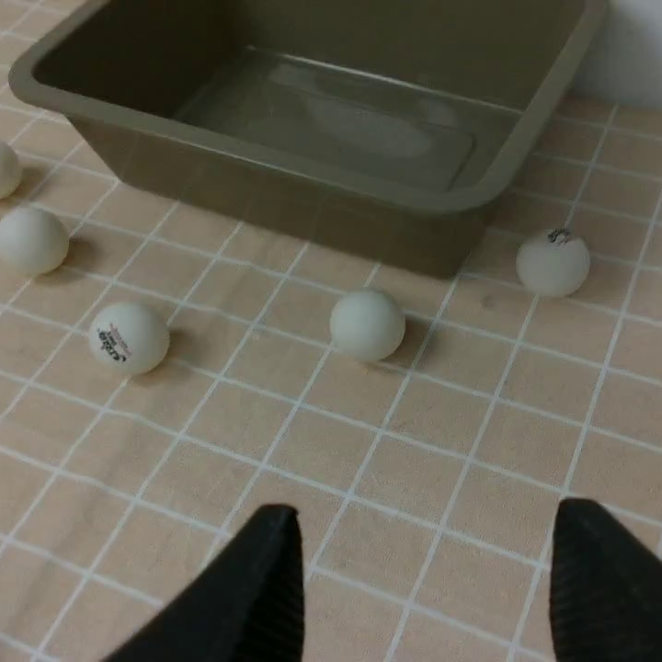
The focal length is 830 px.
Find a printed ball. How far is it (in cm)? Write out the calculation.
Pixel: (553, 263)
Endpoints: (516, 262), (589, 262)
Span in pixels = 589 - 516 = 73 px
Actual span ≈ 3.9 cm
Depth = focal length · actual span / span in pixels = 830 · 3.9 / 73 = 44.3 cm
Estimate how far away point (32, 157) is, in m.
0.574
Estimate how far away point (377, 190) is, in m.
0.405
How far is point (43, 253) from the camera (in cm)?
48.5
